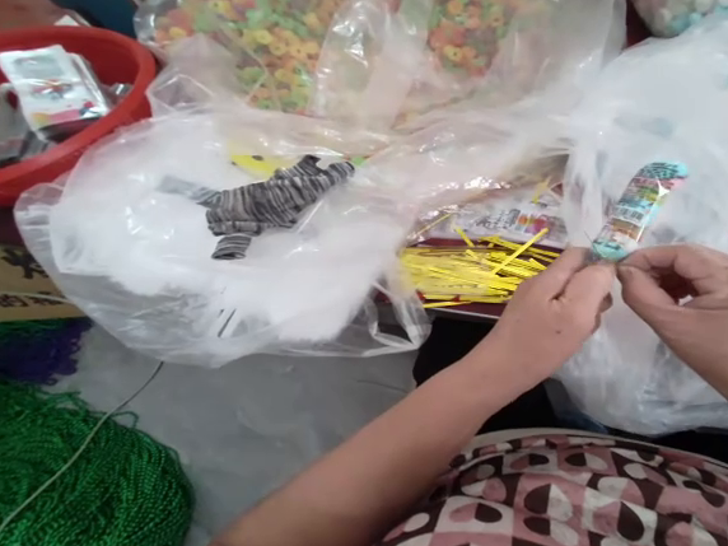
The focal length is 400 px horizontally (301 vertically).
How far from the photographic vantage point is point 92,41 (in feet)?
1.563

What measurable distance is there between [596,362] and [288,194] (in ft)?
0.934

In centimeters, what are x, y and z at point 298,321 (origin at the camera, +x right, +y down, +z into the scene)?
(-4.4, 4.6, 32.6)

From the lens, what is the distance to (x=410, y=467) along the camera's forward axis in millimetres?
238

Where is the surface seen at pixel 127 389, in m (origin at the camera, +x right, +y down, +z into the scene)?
(-0.532, 0.356, 1.146)

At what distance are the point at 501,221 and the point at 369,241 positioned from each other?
0.436ft

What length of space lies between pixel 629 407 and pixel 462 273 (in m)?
0.183

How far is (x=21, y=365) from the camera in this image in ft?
4.041

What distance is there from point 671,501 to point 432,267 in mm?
263

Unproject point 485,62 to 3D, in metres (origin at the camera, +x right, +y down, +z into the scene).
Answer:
(0.135, -0.317, 0.411)

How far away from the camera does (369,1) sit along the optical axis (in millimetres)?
382

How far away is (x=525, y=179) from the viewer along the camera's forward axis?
37.2 cm

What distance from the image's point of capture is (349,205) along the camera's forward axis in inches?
12.52

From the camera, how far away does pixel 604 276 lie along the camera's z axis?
0.672 ft

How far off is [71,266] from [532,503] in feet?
1.238

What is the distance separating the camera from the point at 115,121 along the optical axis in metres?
0.390

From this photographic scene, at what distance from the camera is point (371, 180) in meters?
0.325
